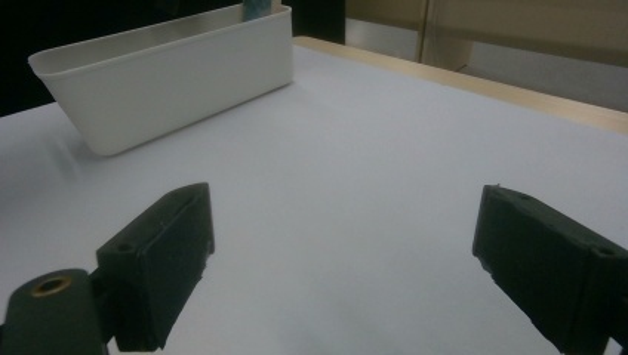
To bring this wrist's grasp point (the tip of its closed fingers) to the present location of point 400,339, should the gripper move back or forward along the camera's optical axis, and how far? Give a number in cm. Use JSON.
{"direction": "forward", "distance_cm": 6.4}

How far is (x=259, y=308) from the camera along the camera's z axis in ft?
0.65

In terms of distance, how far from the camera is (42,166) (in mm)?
333

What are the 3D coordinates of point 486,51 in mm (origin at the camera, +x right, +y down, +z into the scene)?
(1173, -857, 2169)

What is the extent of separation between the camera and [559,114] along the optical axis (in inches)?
14.90

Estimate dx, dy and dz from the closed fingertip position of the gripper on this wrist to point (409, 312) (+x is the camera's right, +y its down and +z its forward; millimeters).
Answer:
(47, 73, 75)

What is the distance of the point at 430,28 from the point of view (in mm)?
1676

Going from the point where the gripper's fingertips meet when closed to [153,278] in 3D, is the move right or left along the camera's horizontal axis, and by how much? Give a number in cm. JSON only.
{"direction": "left", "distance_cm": 4.1}

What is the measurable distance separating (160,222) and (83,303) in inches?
0.84

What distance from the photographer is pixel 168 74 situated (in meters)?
0.33

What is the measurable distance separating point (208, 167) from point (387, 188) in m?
0.17

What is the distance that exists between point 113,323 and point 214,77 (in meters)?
0.34

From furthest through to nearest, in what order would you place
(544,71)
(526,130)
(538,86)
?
(544,71)
(538,86)
(526,130)

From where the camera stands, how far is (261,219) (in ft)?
0.83

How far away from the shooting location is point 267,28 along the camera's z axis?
378 millimetres

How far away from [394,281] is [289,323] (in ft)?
0.23

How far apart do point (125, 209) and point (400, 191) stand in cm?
23.4

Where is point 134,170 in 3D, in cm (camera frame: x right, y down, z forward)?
(-17.7, -0.6, 31.6)

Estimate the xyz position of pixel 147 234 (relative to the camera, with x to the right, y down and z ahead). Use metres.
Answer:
(-0.034, 0.012, 0.067)

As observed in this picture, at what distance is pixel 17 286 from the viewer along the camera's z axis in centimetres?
22.0

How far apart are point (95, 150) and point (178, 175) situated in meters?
0.10

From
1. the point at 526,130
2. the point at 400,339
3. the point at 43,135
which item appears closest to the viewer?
the point at 400,339

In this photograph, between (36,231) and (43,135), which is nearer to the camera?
(36,231)

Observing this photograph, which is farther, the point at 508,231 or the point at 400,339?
the point at 400,339

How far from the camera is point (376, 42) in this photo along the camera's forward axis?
2592mm

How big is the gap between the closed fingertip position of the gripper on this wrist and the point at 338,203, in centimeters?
15.0
